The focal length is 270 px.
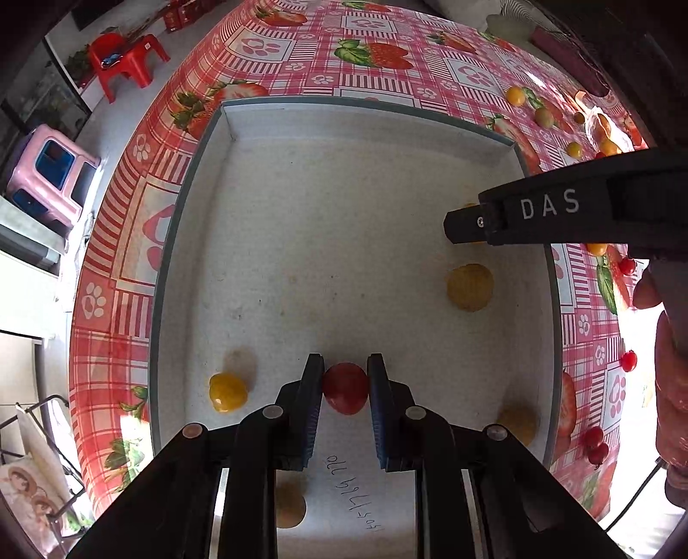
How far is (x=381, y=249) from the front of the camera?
5.66 inches

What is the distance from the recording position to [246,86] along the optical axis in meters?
0.17

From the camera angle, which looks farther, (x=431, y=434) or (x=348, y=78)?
(x=348, y=78)

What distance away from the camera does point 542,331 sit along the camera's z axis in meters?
0.12

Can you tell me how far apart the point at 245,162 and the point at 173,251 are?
3.18 inches

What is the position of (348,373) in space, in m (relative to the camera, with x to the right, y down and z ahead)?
(0.001, 0.035, 0.114)

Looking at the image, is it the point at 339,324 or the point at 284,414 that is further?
the point at 339,324

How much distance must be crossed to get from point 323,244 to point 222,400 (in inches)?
3.71

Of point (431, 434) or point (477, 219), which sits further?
point (477, 219)

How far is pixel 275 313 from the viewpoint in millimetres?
131

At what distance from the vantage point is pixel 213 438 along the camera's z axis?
0.204ft

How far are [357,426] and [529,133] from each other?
31.1 cm

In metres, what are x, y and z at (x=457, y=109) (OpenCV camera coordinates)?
(0.102, -0.171, 0.186)

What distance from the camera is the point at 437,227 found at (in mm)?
150

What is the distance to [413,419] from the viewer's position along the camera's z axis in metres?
0.07

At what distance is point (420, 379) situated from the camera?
0.13 m

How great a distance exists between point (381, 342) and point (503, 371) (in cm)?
8.0

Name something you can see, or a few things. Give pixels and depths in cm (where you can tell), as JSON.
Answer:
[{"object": "pink stool", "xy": [51, 176]}, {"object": "red plastic chair", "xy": [125, 59]}, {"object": "red cherry tomato", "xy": [346, 388], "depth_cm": 11.0}, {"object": "shallow white cardboard box", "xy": [326, 124], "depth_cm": 14.9}]
